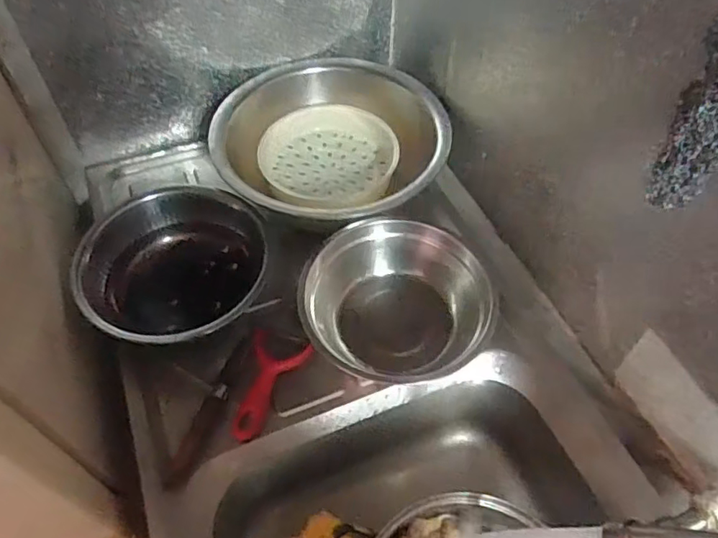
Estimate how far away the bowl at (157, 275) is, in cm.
71.1
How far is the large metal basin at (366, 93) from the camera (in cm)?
83.3
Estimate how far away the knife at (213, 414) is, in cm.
65.3
